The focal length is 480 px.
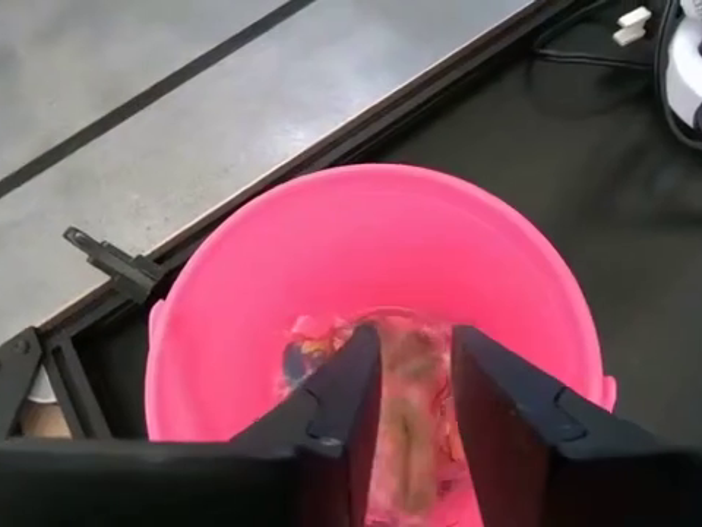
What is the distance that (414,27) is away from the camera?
4.869 ft

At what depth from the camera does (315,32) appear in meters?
1.525

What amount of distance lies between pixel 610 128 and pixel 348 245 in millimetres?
221

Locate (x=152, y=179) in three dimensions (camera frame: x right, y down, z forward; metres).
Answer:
(-0.568, -0.241, 1.365)

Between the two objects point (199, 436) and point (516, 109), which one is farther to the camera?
point (516, 109)

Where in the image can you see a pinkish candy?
(408, 395)

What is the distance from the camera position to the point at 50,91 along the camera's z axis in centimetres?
163.9

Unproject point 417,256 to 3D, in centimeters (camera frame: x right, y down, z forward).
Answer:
(2.9, -0.3, 20.4)

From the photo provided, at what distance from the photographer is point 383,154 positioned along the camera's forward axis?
32.8 centimetres

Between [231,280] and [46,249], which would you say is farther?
[46,249]

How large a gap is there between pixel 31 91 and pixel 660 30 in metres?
1.937

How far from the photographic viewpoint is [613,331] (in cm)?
25.6

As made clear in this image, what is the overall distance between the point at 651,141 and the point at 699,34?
0.225 feet

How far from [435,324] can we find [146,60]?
1711 mm

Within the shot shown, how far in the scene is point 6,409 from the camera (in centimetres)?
26.9

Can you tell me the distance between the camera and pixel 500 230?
0.170 meters

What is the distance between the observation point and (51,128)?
1563mm

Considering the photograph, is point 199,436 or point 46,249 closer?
point 199,436
